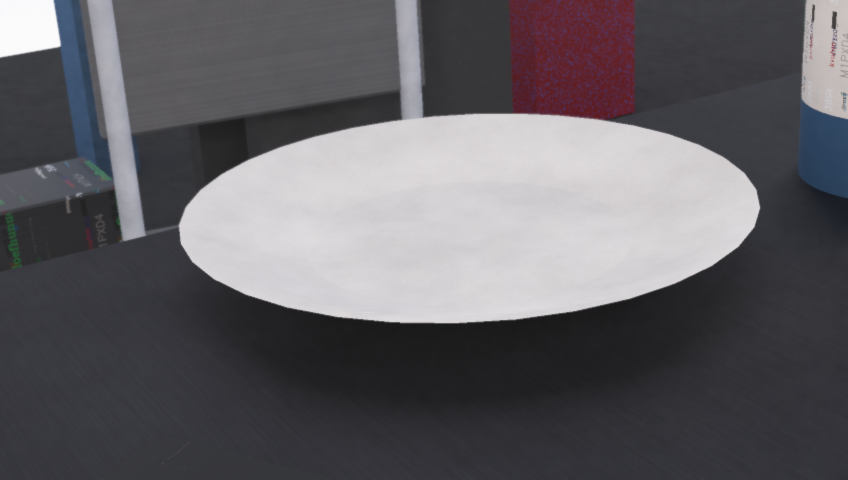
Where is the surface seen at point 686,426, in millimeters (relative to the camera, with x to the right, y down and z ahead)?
(92, 65, 481)

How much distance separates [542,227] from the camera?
2.130 feet

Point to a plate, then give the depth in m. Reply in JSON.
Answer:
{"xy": [469, 218], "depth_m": 0.665}

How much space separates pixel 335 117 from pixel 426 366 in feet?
4.343

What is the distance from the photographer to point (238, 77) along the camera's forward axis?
66.89 inches

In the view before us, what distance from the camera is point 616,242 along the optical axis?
24.69 inches

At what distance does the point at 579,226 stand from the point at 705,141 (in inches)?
5.95

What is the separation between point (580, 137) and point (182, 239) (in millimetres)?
229

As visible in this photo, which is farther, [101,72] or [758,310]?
[101,72]

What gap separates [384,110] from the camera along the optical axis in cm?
187.1

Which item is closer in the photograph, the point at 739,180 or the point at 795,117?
the point at 739,180

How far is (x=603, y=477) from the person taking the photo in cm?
45.3

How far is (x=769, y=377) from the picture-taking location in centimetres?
51.0

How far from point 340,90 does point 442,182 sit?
3.480ft

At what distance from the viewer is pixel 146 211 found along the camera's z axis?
312.9 centimetres

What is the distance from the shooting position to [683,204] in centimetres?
64.3

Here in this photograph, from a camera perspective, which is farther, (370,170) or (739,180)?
(370,170)

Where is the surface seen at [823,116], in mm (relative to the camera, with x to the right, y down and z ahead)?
(195, -60, 671)
